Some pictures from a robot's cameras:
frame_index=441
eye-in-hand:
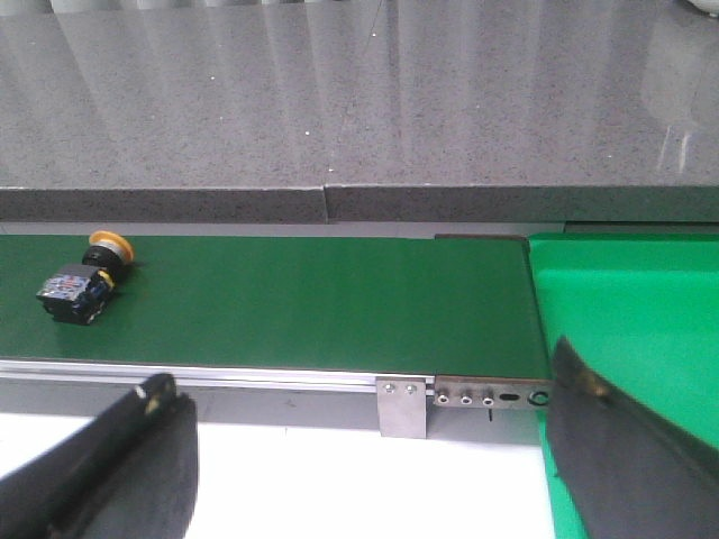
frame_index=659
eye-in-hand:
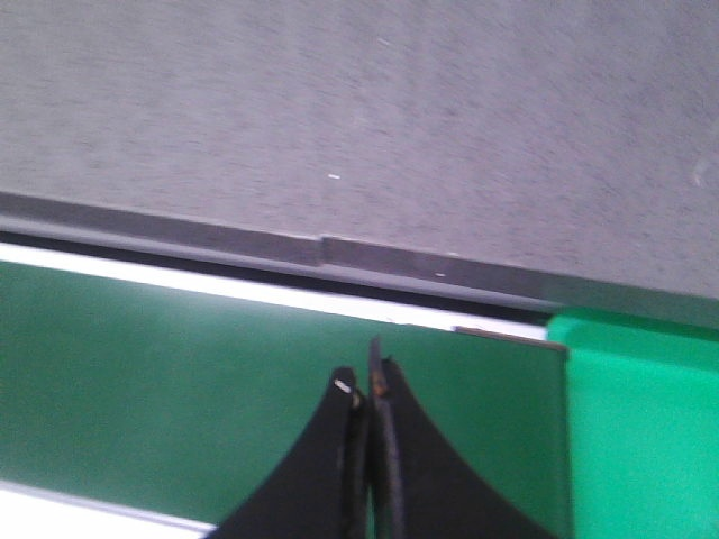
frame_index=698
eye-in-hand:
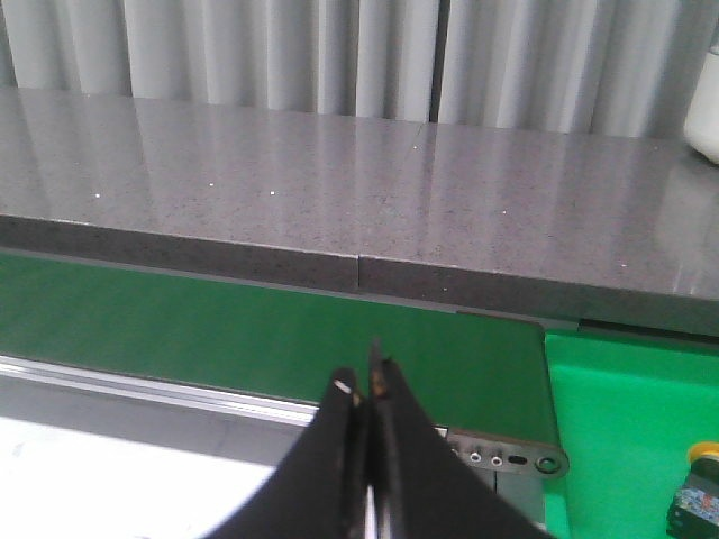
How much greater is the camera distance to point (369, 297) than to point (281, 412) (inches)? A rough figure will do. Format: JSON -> {"result_in": 7}
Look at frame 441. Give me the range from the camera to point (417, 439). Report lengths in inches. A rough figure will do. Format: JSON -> {"result_in": 16}
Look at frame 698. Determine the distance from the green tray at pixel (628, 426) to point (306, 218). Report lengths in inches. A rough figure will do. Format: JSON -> {"result_in": 15}
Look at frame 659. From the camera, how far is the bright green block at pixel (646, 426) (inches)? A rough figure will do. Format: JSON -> {"result_in": 17}
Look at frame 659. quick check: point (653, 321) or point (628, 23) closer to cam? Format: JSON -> {"result": "point (653, 321)"}
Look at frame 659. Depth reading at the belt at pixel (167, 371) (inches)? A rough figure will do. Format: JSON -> {"result_in": 15}
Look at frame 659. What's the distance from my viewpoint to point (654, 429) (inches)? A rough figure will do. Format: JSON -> {"result_in": 17}
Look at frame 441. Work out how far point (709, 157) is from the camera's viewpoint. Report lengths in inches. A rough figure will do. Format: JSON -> {"result_in": 20}
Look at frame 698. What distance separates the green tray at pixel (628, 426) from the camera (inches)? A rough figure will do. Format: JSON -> {"result_in": 19}
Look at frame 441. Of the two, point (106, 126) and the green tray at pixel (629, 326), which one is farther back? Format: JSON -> {"result": "point (106, 126)"}
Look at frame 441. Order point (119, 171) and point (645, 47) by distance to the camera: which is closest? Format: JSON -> {"result": "point (119, 171)"}
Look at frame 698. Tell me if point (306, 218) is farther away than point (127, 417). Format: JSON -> {"result": true}
